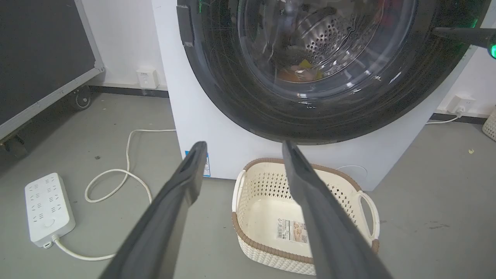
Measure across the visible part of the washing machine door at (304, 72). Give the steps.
Real size ≈ 46.6 cm
Edge pixels: (193, 72), (450, 72)
Apparent size = 450 - 193 = 257 px
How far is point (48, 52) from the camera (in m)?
0.691
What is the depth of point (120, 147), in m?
0.756
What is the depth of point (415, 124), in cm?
43.5
